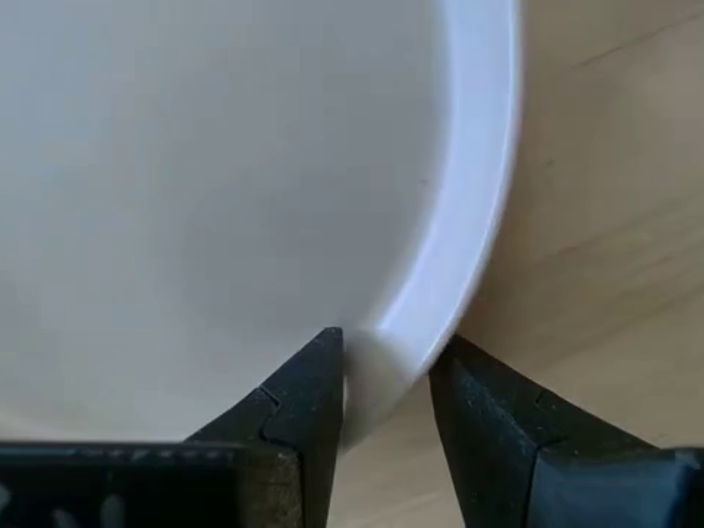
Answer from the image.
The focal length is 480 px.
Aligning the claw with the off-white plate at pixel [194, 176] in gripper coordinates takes 0.044 m to the left and 0.039 m up.
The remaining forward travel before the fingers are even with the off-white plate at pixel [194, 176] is 0.009 m.
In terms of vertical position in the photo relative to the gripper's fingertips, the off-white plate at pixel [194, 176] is further up.
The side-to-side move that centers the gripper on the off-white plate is 0.044 m to the left.
